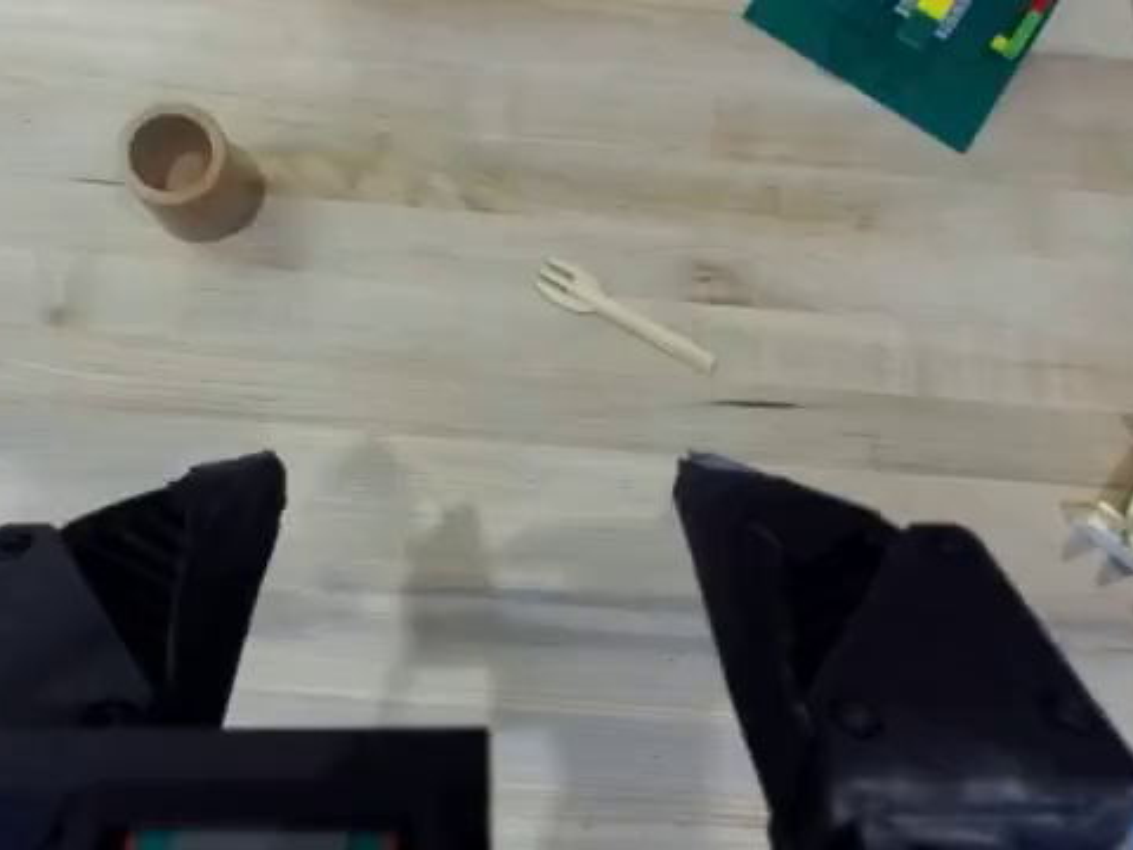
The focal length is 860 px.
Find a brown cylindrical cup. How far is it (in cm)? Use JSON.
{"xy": [190, 173], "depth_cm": 48.6}
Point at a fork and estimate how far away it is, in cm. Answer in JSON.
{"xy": [621, 317], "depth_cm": 50.0}
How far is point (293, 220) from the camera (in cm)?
50.8
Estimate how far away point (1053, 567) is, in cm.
48.9
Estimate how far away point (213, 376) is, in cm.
49.2
